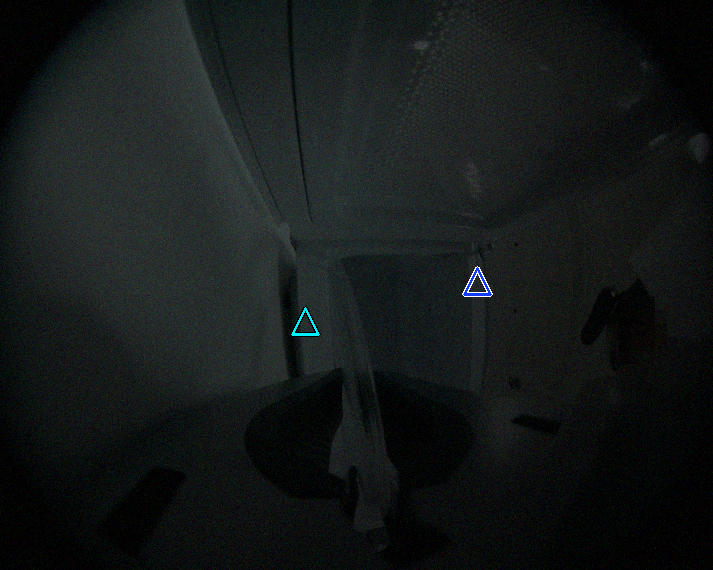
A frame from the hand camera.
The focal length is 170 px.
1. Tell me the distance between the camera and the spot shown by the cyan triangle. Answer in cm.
15.1
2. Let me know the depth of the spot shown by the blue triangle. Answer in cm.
19.4
